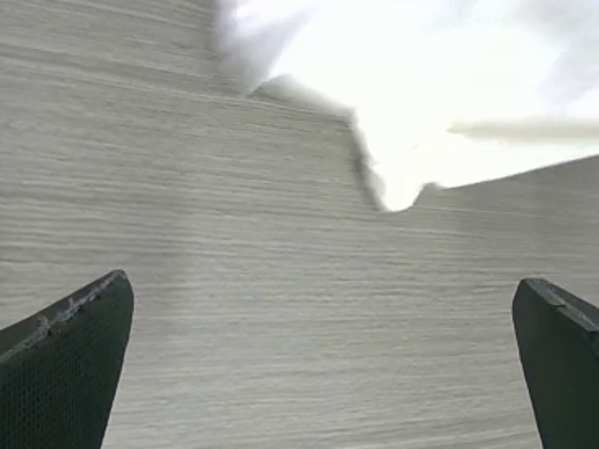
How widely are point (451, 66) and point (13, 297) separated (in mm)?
285

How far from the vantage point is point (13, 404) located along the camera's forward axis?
97 millimetres

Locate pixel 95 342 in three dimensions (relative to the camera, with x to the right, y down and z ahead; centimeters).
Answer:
(-4.0, 2.3, 12.9)

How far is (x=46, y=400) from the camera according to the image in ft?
0.353

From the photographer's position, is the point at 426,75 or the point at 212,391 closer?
the point at 212,391

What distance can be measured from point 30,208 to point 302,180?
0.467ft

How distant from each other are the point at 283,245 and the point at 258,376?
0.072 m

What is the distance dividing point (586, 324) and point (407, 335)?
0.951ft

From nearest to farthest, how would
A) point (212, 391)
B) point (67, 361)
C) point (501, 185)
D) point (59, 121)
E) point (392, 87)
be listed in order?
point (67, 361) < point (59, 121) < point (212, 391) < point (392, 87) < point (501, 185)

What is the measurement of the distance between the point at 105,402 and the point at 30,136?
20.9cm

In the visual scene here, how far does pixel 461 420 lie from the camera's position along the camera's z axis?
1.343 ft

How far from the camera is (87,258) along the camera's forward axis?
318 millimetres

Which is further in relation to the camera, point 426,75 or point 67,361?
point 426,75

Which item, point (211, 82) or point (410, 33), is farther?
point (410, 33)

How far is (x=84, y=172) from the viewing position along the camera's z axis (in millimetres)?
318

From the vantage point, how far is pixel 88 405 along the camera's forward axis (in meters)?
0.126

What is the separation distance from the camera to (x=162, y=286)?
33.3 cm

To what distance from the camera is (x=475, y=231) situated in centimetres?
41.9

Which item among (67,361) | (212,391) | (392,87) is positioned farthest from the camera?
(392,87)

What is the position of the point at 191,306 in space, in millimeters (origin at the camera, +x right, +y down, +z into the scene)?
(-56, 42, 339)

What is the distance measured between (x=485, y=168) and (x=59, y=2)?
0.892ft

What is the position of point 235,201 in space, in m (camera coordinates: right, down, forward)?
(-0.034, -0.013, 0.350)

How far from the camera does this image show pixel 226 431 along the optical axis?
13.58 inches
